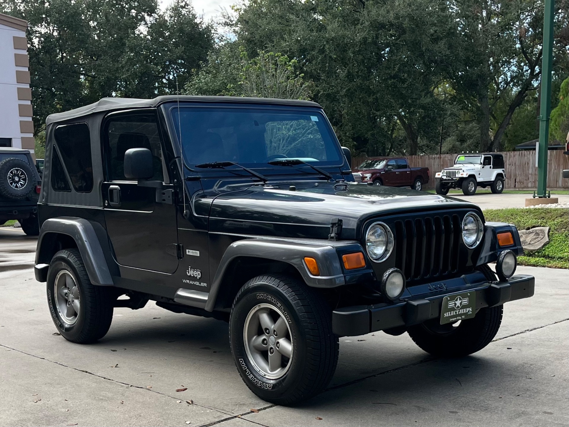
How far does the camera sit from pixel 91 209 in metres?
5.76

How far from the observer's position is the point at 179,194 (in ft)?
16.0

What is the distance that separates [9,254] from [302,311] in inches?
400

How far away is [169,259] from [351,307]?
1.69 metres

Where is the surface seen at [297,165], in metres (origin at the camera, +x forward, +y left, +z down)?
(5.36, -0.10, -0.38)

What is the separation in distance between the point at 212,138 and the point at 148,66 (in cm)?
3545

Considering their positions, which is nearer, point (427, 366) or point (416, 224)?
point (416, 224)

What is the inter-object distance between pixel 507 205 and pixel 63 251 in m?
17.4

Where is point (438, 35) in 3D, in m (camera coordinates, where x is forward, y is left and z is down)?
(34.50, -7.81, -9.04)

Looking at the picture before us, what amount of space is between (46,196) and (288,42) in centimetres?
2826

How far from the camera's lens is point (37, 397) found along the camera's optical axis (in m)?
4.45

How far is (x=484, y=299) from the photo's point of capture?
14.6 ft

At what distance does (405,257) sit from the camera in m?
4.18

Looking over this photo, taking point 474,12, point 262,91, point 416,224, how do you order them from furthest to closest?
point 474,12 → point 262,91 → point 416,224

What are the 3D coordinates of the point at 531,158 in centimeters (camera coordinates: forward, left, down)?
(3494, -1273, -282)

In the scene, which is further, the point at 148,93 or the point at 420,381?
the point at 148,93

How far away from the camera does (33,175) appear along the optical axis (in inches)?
588

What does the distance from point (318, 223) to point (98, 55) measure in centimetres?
3894

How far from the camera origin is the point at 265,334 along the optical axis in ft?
14.0

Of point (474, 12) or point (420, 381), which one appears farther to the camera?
point (474, 12)

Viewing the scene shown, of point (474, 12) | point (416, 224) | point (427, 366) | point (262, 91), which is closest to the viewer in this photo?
point (416, 224)

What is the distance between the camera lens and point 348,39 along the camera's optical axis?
33406 millimetres

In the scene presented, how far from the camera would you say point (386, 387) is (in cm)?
459
